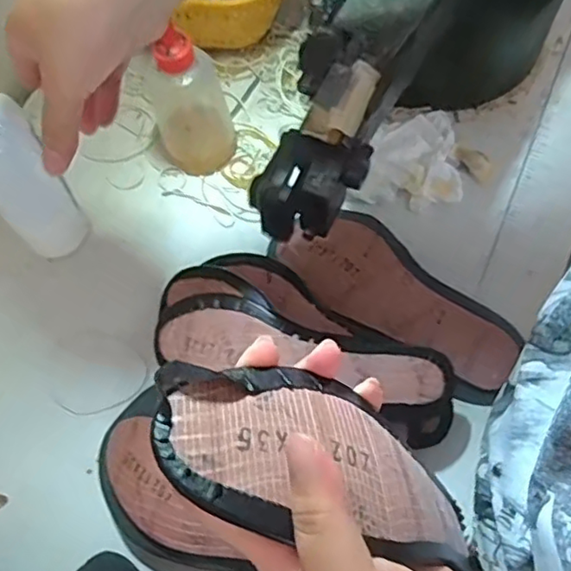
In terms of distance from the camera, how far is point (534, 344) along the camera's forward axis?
0.370 metres

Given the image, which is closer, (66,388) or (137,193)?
(66,388)

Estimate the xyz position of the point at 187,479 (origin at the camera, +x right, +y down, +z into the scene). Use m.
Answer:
(-0.034, 0.068, 0.201)

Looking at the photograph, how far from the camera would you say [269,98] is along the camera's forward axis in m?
0.603

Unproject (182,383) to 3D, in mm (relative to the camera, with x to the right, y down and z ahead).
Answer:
(-39, 38, 225)

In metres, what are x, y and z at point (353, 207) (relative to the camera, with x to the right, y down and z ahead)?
(0.060, -0.066, 0.544)

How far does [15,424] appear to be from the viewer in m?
0.466

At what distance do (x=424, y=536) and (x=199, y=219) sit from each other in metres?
0.377

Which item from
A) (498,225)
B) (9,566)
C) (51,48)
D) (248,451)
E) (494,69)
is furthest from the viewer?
(494,69)

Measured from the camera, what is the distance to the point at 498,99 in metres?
0.610

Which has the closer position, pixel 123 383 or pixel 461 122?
pixel 123 383

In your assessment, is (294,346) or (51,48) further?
(294,346)

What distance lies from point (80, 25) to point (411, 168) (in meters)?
0.326

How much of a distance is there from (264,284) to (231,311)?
70mm

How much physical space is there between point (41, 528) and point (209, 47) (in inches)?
18.26

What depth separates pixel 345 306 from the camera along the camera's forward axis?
46.8 centimetres

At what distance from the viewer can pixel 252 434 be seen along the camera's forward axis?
217 mm

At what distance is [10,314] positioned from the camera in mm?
513

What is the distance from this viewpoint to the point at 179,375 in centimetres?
22.4

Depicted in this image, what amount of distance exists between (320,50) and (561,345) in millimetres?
226

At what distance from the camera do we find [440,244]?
0.534 m

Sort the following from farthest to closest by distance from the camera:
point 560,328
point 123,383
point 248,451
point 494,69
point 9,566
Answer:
1. point 494,69
2. point 123,383
3. point 9,566
4. point 560,328
5. point 248,451

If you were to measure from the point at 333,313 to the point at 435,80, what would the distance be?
27.4 cm
